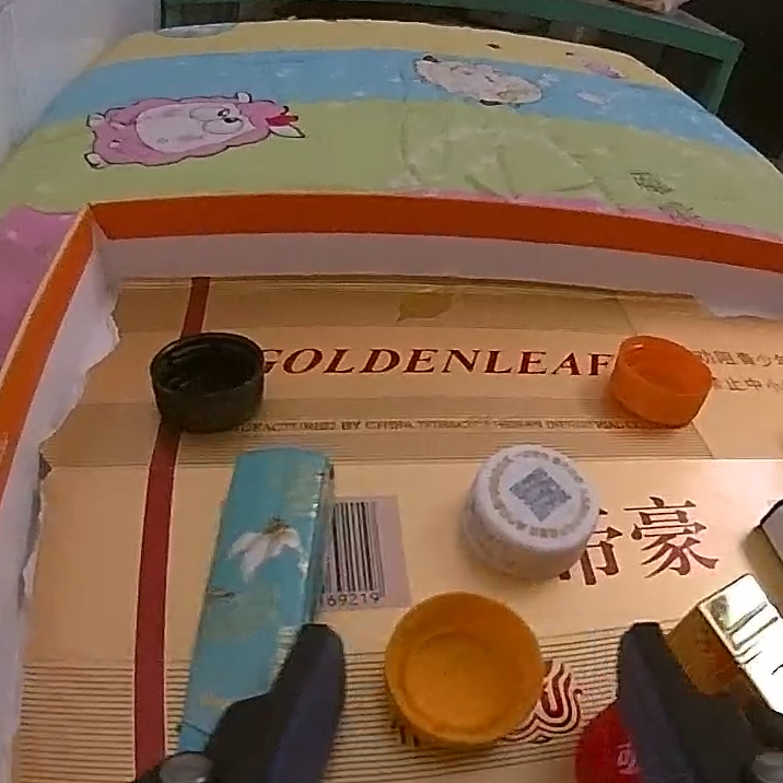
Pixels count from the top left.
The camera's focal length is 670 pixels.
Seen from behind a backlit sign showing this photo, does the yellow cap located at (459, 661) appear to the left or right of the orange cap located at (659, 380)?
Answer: right
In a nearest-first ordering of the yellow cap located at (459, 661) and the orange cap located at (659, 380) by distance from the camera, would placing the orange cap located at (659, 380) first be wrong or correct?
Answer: wrong
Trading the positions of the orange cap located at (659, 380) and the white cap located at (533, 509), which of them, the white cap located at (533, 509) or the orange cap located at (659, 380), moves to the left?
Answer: the orange cap
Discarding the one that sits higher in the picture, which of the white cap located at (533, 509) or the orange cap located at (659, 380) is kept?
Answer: the white cap
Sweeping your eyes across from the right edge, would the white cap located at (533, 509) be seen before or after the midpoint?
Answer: before
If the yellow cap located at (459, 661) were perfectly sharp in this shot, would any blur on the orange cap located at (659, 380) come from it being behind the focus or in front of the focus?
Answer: behind the focus
